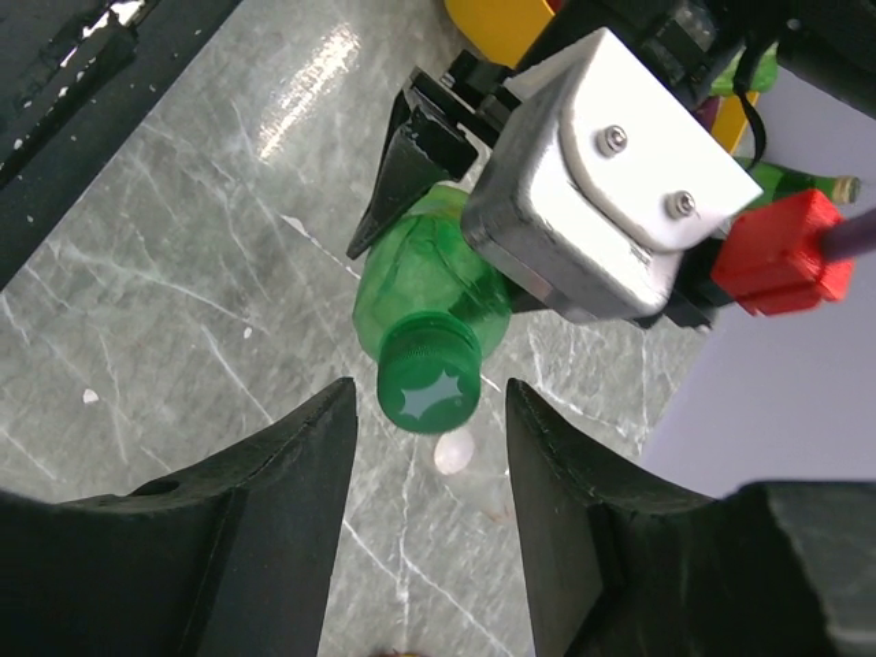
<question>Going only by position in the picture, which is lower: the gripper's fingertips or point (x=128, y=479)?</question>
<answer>point (x=128, y=479)</answer>
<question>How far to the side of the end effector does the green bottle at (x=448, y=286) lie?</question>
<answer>0.5 centimetres right</answer>
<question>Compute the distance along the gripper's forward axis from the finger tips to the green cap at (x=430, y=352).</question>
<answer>1.0 centimetres</answer>
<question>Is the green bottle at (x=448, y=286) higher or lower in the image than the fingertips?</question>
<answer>higher</answer>
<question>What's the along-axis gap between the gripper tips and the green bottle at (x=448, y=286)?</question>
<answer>5.5 centimetres</answer>
